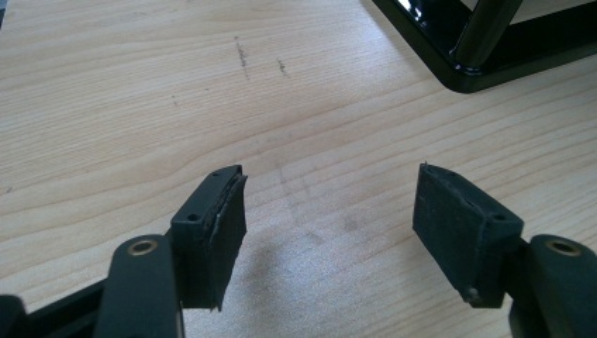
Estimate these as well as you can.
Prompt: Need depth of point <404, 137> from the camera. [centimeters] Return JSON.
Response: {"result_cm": 15.1}

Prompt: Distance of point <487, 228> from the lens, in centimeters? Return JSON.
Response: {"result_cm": 6.8}

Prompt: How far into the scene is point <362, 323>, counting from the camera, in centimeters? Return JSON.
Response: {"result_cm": 11.0}

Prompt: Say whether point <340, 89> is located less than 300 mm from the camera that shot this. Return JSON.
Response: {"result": true}

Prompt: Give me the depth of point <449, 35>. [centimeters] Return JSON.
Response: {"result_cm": 16.8}

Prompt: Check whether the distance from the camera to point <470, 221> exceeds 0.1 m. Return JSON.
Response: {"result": false}

